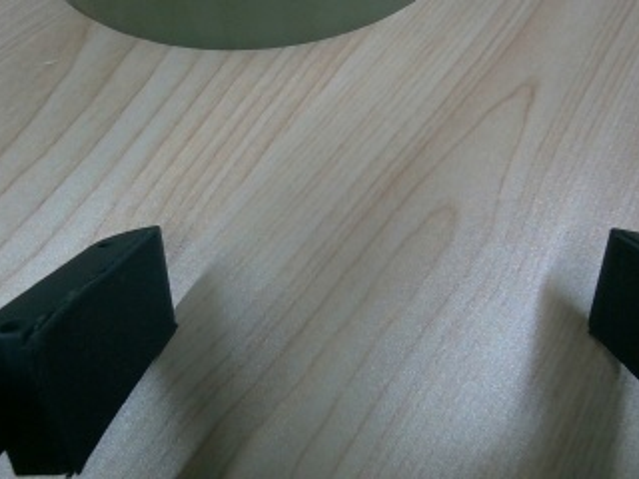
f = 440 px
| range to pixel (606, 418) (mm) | 84 |
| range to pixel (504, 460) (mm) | 82 |
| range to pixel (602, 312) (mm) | 80 |
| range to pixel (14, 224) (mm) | 110 |
